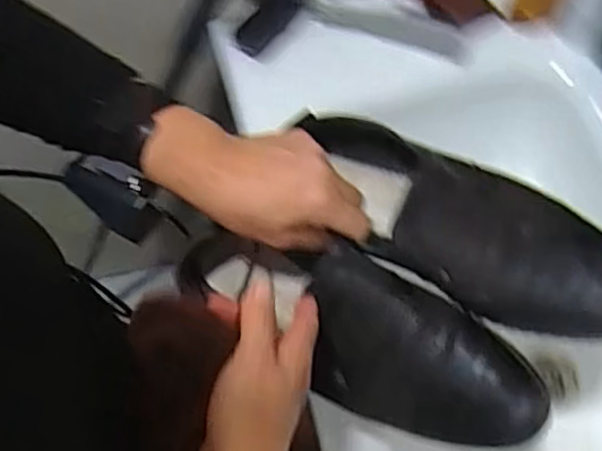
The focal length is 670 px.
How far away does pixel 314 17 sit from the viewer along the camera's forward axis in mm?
776

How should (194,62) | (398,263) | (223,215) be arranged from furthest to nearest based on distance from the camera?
(194,62) → (398,263) → (223,215)

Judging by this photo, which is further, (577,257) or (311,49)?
(311,49)

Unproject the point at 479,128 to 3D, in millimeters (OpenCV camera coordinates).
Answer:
(207, -113, 782)

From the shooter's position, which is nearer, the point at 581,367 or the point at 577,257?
the point at 577,257

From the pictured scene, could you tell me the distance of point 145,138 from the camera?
42.0 cm

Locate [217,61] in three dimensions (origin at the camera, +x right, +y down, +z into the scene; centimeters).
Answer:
(-9.8, -19.3, 79.2)

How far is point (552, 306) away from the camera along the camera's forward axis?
0.450 m

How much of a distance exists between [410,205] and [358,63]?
0.370 m

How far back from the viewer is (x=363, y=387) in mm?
487

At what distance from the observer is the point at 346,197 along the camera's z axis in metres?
0.452

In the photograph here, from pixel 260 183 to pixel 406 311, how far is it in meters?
0.135

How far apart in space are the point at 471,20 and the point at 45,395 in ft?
1.967

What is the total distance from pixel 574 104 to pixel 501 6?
14.7 cm

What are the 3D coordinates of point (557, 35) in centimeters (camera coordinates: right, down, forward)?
(28.8, -21.4, 75.7)

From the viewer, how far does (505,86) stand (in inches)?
29.85

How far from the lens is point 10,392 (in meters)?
0.467

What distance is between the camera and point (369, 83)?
779 mm

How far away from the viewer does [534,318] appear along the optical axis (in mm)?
465

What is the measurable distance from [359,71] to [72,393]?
19.02 inches

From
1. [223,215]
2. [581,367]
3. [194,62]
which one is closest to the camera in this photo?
[223,215]

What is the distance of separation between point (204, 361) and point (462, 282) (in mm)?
187

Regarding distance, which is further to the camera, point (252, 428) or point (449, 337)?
point (449, 337)
